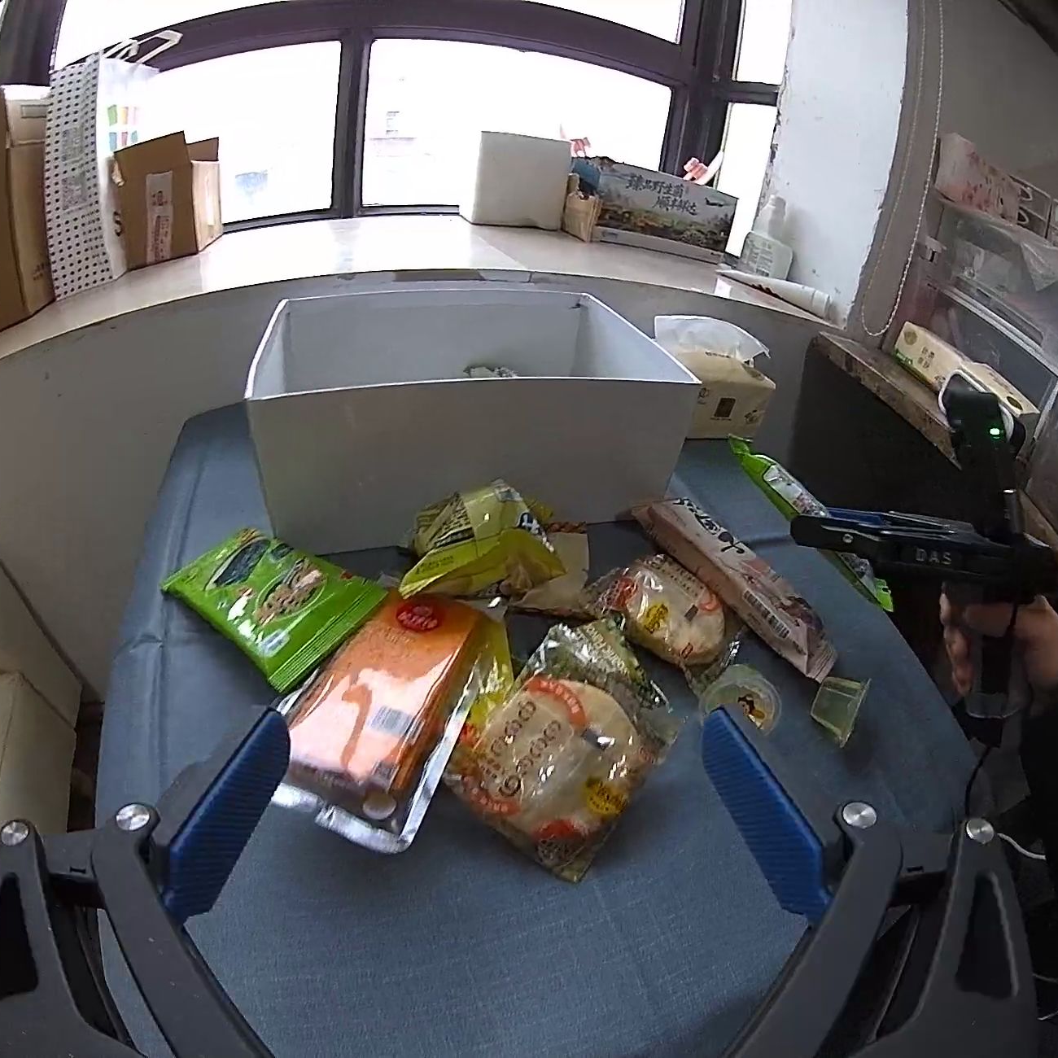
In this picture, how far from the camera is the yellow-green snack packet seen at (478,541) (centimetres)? Looks like 25.9 cm.
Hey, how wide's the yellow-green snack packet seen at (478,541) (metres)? I'd put it at 0.080 m.
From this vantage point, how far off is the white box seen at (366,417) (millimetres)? It's about 258 mm away.
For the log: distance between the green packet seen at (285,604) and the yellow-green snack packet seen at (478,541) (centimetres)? Straight line: 11.0 cm.
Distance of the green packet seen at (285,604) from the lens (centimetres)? I'd say 25.0 cm.
